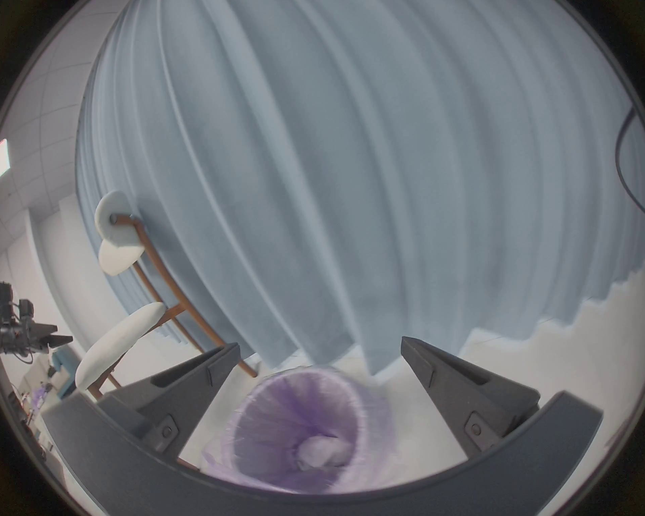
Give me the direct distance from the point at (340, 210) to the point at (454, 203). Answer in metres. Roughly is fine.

0.18 m

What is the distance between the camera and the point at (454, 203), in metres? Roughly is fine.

0.23 m

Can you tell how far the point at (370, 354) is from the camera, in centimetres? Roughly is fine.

37 cm

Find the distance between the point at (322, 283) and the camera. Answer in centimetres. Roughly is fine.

43 cm

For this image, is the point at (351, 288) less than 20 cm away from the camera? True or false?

false

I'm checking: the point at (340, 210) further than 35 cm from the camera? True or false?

false

